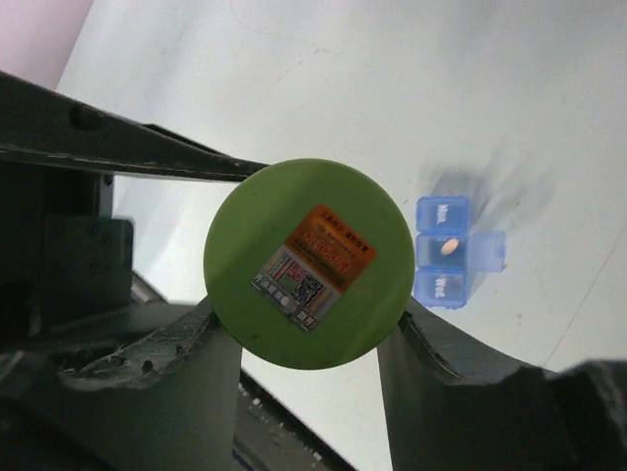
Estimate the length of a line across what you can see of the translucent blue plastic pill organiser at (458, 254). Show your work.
Real span ~ 8.3 cm
Opposite edges: (458, 307), (462, 197)
Span in the image = sqrt((462 - 458)**2 + (307 - 197)**2) = 110 px
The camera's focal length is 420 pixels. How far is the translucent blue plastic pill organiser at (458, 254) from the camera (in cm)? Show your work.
Depth = focal length * real span / span in the image = 420 * 8.3 / 110 = 31.7 cm
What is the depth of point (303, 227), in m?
0.10
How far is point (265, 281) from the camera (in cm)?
10.0
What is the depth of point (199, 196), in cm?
45.9
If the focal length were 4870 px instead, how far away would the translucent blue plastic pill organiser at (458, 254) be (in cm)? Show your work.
Depth = focal length * real span / span in the image = 4870 * 8.3 / 110 = 367.5 cm
